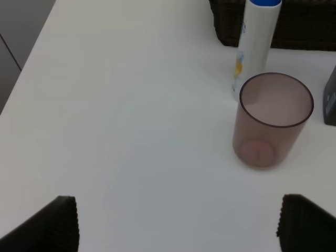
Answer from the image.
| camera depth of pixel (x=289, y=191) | 36.1 centimeters. |
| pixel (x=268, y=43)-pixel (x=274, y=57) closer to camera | Pixel (x=268, y=43). |
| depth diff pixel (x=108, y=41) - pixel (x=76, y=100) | 7.2 centimeters. |
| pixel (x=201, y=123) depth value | 42.4 centimeters. |
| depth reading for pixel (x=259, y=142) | 34.0 centimeters. |
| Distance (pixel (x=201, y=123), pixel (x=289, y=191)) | 13.5 centimeters. |
